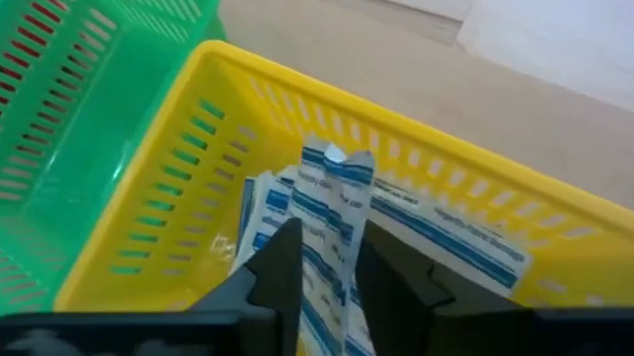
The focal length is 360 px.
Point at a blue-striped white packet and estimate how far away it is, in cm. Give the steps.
Location: (329, 195)
Edges: (305, 348), (338, 147)
Apparent span = √((338 - 305)² + (348 - 147)²) = 204 px
Real span ≈ 7.0 cm
Distance = focal length × real span / apparent span = 360 × 7.0 / 204 = 12.4 cm
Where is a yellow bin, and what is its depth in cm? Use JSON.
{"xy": [169, 200], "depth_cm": 14.2}
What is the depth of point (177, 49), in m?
0.20
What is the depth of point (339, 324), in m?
0.12
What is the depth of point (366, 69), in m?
0.17
